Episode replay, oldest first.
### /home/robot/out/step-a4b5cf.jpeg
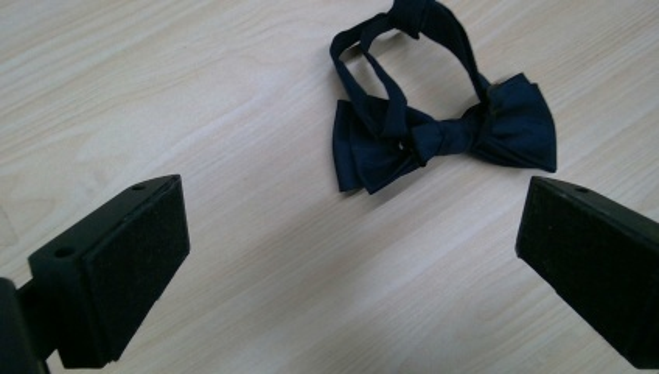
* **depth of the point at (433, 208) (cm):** 17.5
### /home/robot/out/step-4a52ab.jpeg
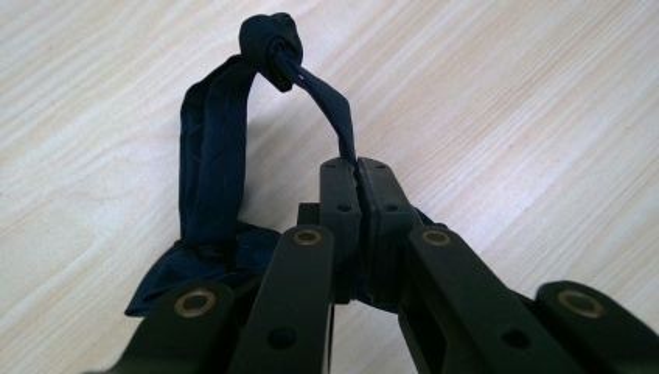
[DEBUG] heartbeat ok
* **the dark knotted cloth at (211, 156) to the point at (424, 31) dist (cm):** 12.4
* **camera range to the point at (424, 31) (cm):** 17.1
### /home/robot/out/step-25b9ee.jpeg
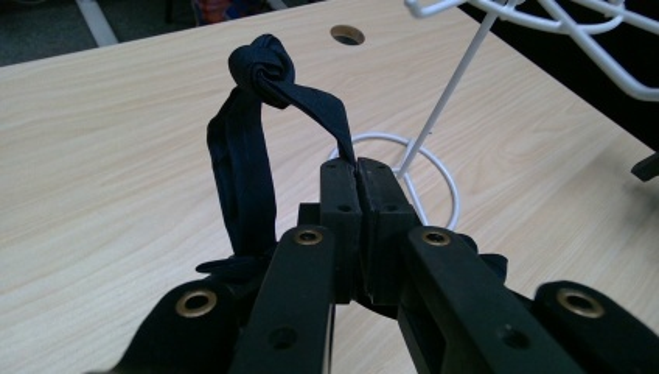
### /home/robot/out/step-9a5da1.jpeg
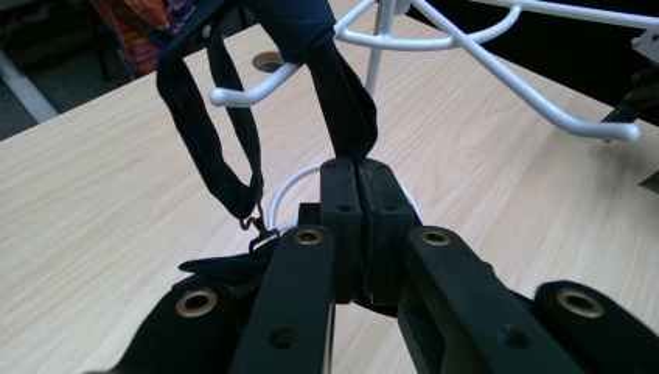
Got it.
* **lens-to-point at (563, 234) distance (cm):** 31.3
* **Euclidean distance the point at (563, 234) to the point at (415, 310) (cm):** 30.8
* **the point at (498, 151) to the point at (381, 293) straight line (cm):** 34.1
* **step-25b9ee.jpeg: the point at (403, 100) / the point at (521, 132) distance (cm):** 15.8
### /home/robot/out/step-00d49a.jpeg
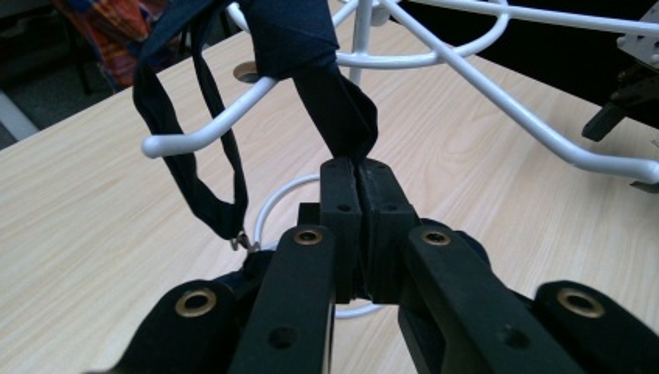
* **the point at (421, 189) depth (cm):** 33.2
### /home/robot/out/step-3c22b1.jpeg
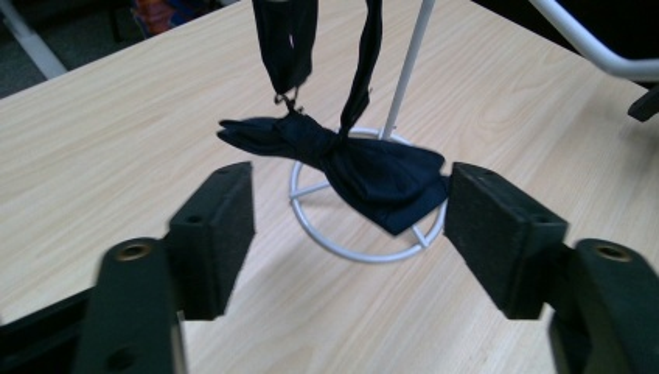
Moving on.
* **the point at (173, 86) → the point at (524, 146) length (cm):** 37.1
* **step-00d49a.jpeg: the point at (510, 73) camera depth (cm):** 47.2
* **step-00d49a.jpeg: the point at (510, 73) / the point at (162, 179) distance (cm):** 46.6
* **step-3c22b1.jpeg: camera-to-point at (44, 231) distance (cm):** 25.4
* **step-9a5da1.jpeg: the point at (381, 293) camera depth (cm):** 8.7
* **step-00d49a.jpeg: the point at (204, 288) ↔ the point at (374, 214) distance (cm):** 4.3
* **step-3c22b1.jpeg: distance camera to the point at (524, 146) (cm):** 34.9
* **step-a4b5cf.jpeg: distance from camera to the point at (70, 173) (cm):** 17.0
